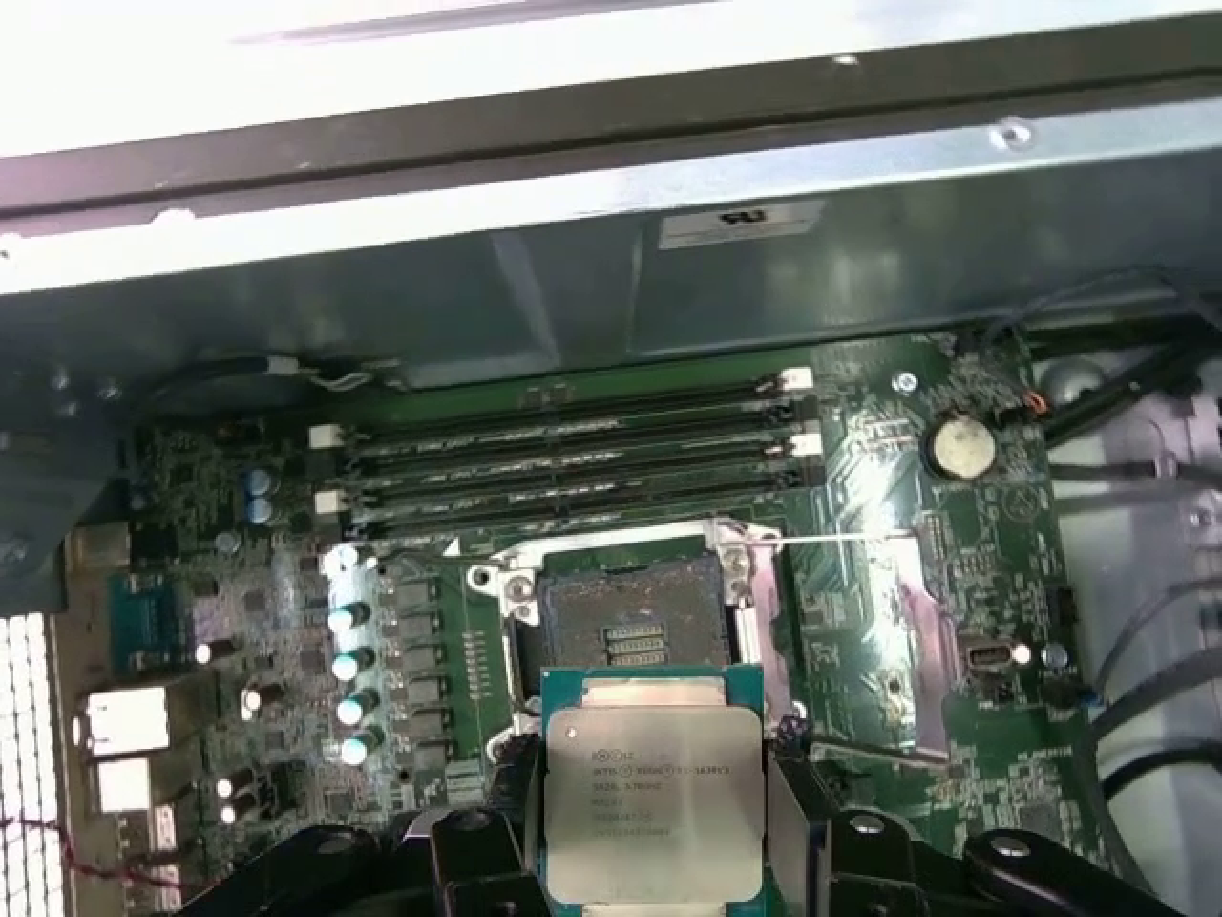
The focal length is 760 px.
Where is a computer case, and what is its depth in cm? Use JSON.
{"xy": [573, 213], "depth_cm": 10.2}
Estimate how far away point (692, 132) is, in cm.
10.2
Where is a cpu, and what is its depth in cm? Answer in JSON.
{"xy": [655, 772], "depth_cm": 14.7}
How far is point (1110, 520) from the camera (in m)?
0.264
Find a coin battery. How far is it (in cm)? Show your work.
Position in the image: (959, 447)
Opposite edges: (923, 447), (997, 447)
Apparent size = 997 - 923 = 74 px
Actual size ≈ 2.4 cm
Distance from the camera = focal length · actual size / apparent size = 760 · 2.4 / 74 = 24.6 cm
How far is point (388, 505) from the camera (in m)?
0.248
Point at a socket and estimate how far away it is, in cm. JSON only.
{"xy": [623, 623], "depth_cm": 24.5}
